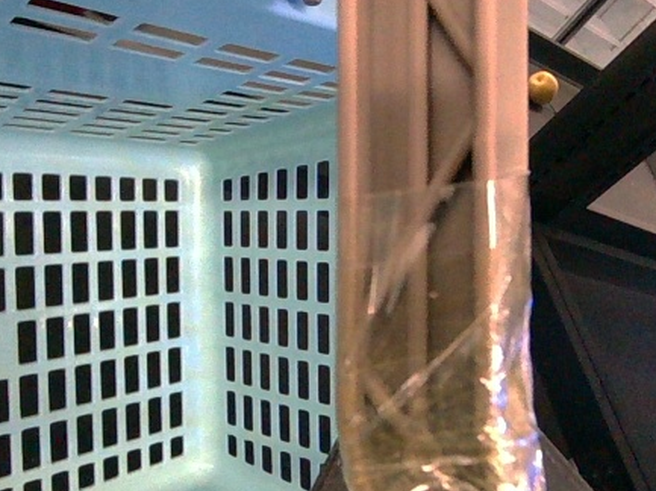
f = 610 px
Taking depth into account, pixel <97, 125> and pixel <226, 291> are 5 in apart.
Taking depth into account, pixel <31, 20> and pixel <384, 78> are 5 in apart.
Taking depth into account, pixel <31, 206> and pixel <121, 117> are 3 in apart.
